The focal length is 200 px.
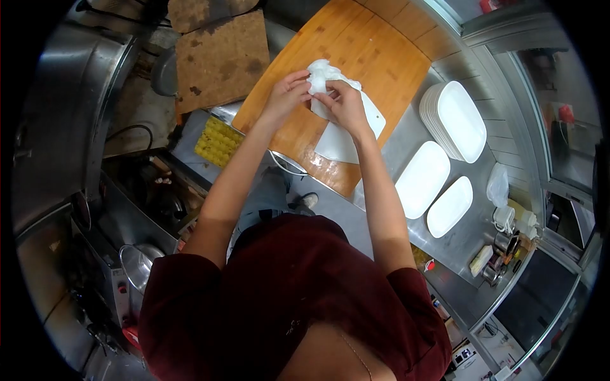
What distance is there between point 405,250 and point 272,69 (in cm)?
46.8

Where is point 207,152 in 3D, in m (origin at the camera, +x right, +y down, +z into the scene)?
(-0.706, -0.248, 1.196)

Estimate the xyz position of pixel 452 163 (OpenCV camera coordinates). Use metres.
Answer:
(0.449, -0.080, 0.491)

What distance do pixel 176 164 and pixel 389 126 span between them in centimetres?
138.3

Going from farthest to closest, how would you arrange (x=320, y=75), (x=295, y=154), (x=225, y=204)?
(x=295, y=154), (x=320, y=75), (x=225, y=204)

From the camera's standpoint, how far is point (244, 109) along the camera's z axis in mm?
411

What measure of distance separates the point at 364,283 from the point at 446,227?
527 mm

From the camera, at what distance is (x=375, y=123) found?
0.44m

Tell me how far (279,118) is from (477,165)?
2.399ft

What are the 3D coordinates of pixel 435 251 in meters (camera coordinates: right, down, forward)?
(0.477, 0.240, 0.606)

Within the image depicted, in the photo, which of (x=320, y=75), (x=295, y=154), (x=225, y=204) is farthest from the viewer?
(x=295, y=154)

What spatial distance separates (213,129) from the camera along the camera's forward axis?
1158mm

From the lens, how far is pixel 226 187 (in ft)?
1.00

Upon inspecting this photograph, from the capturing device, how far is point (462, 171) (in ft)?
1.73

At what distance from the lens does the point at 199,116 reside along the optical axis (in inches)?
44.41

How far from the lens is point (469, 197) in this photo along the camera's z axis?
53.2 centimetres

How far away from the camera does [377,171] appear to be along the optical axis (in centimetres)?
32.8

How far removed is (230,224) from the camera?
0.33m

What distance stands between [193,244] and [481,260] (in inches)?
44.49

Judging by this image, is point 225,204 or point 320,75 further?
point 320,75

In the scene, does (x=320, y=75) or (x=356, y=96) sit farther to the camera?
(x=320, y=75)

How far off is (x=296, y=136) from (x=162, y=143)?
110.4 cm
